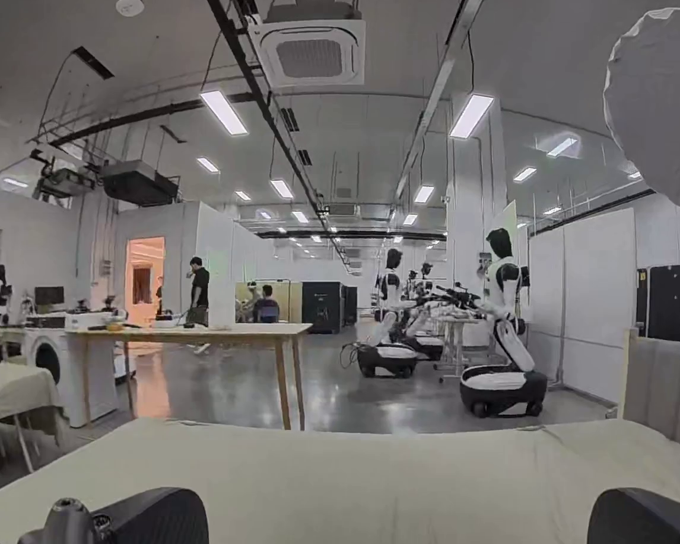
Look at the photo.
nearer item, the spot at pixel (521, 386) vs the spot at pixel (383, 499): the spot at pixel (383, 499)
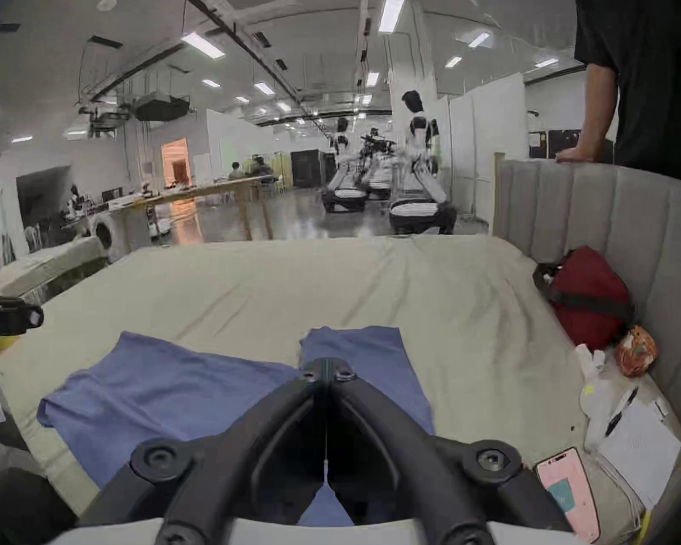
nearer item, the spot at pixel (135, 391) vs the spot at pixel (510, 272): the spot at pixel (135, 391)
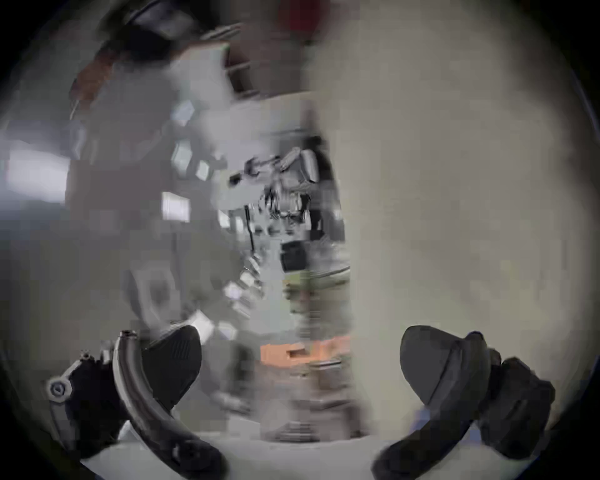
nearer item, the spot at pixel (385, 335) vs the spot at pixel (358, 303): the spot at pixel (385, 335)
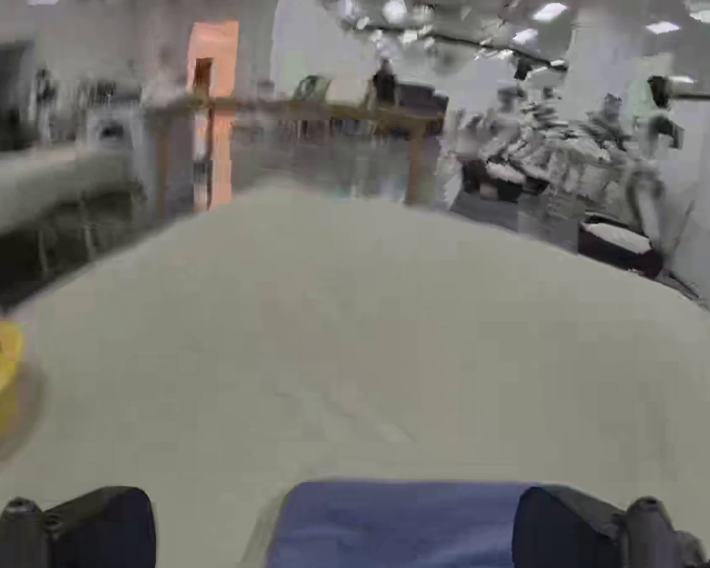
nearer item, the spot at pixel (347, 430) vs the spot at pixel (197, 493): the spot at pixel (197, 493)
